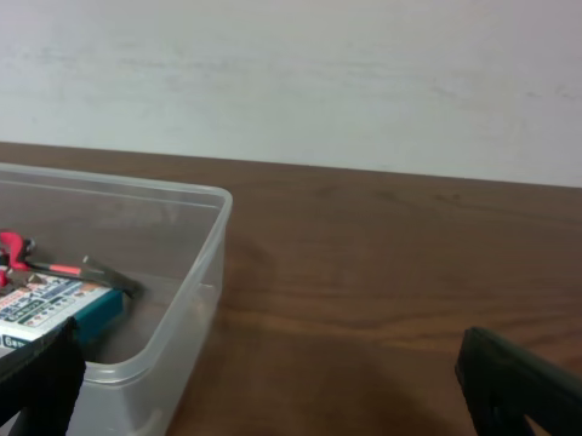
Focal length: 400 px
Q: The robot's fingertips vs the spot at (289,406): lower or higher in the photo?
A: higher
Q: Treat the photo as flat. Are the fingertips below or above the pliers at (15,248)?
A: below
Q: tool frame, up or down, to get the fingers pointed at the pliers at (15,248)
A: down
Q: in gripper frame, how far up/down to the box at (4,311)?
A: 104 millimetres down
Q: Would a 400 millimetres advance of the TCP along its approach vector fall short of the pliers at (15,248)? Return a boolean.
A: false
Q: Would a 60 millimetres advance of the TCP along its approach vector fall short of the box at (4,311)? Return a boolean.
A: true
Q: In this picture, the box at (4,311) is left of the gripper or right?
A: left
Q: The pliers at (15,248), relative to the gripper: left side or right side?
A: left
